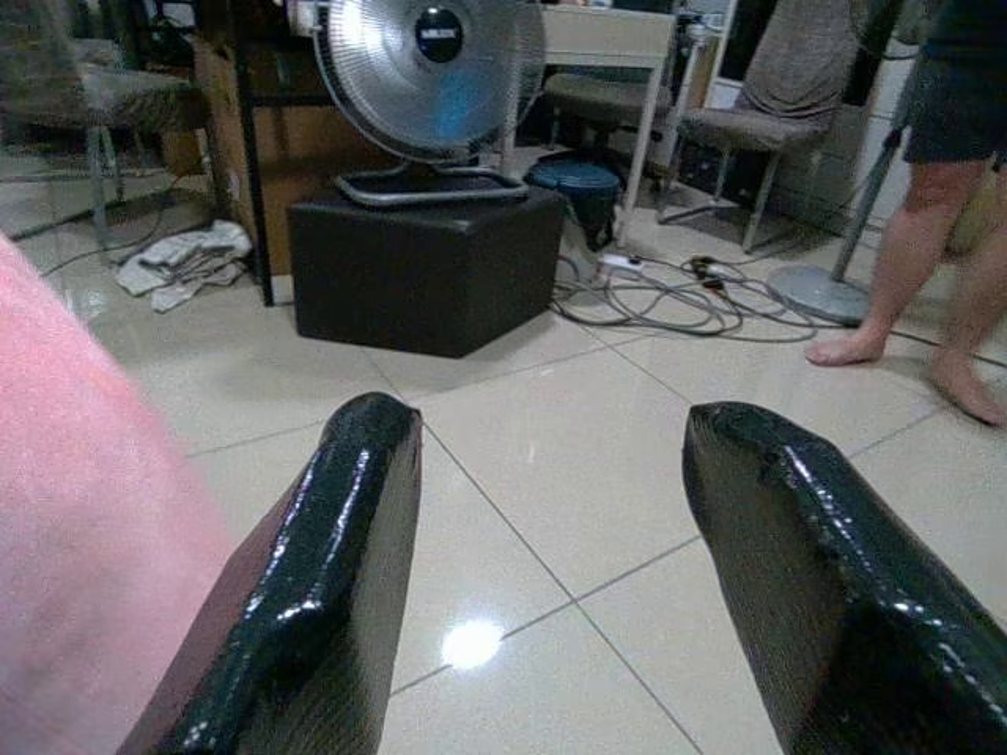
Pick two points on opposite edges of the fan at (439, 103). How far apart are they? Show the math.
Physical size: about 37.6 cm
Edges: (335, 103), (532, 103)
Size in pixels = 532 - 335 = 197 px
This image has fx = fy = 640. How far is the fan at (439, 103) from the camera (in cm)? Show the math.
Distance from the camera = focal length * physical size / size in pixels = 640 * 37.6 / 197 = 122.2 cm
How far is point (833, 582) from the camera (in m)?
0.062
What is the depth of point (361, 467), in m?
0.073
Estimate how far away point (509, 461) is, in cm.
104.3
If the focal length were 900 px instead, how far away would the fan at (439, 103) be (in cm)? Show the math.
Distance from the camera = focal length * physical size / size in pixels = 900 * 37.6 / 197 = 171.8 cm
